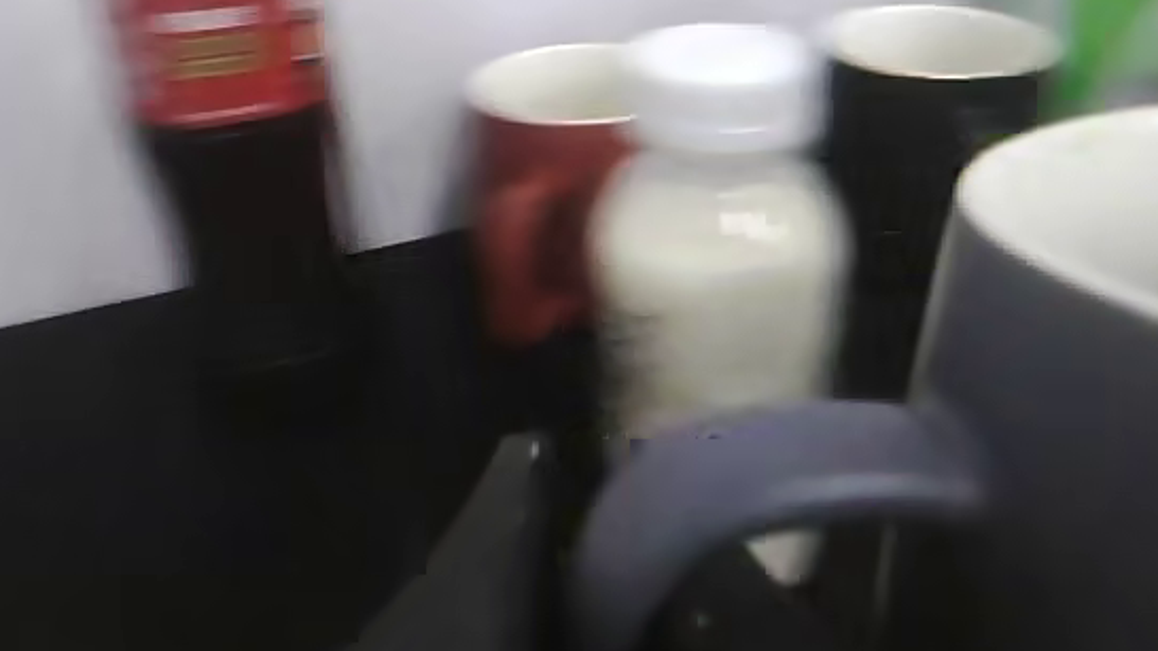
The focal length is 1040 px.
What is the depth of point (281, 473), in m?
0.309
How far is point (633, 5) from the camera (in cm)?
43.6
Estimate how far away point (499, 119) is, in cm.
33.9
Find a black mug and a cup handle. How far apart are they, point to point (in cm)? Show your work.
Black mug: at (932, 83), depth ≈ 35.3 cm
Cup handle: at (527, 310), depth ≈ 33.3 cm
Difference in the image plane ≈ 15.5 cm
Depth difference = 35.3 − 33.3 = 2.0 cm
Distance = √(difference in the image plane² + depth difference²) = √(15.5² + 2.0²) = 15.6 cm
